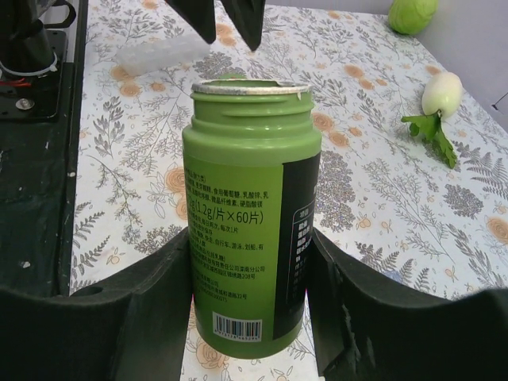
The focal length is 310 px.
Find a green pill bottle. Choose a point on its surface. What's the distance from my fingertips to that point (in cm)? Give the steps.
Where the fingertips would meet: pixel (251, 234), depth ≈ 14.9 cm
Green pill bottle: pixel (252, 142), depth ≈ 9.0 cm
Forward = object depth − fingertip depth = 9.0 − 14.9 = -5.9 cm
Right of the fingertips ≈ 0.1 cm
Down from the fingertips ≈ -3.4 cm
Straight-line distance = √(forward² + right² + down²) = √((-5.9)² + 0.1² + (-3.4)²) = 6.8 cm
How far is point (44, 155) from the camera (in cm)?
35.4
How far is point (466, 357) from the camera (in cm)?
4.1
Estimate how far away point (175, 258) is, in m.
0.105
